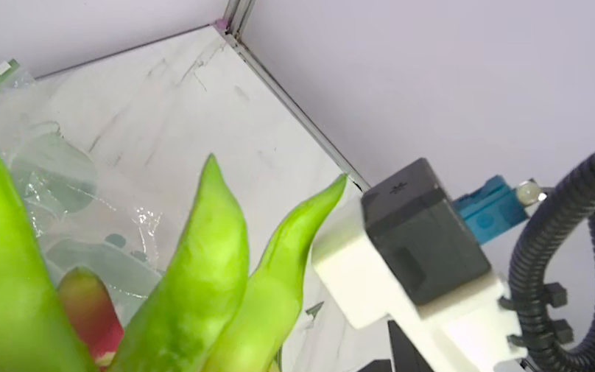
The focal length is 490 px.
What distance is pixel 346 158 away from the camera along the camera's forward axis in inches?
33.66

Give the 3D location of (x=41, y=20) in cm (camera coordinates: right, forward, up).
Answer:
(-31.9, 57.6, 19.1)

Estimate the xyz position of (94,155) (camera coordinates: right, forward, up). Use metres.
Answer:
(-0.257, 0.596, 0.036)

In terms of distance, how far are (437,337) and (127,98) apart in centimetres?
60.2

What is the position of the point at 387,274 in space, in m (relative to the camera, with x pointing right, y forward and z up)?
(0.026, 0.158, -0.025)

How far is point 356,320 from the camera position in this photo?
16.6 centimetres

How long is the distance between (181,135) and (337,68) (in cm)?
27.7

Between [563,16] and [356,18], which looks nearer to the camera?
[563,16]

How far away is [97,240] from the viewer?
1.778 ft

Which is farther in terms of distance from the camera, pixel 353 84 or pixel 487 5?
pixel 353 84

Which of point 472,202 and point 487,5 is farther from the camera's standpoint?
point 487,5

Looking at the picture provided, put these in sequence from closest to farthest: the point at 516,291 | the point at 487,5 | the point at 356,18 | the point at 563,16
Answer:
the point at 516,291, the point at 563,16, the point at 487,5, the point at 356,18

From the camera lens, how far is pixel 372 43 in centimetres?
74.3

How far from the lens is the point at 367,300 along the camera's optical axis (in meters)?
0.163

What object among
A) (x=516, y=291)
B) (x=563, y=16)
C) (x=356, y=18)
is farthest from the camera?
(x=356, y=18)

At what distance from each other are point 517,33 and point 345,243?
22.06 inches

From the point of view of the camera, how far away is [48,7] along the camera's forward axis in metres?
0.571

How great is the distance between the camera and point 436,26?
2.227 feet

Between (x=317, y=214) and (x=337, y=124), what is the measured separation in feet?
2.242

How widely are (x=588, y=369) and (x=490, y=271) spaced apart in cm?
6.2

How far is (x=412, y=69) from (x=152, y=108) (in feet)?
1.215

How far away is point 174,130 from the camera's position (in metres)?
0.677

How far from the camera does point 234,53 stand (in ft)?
2.687
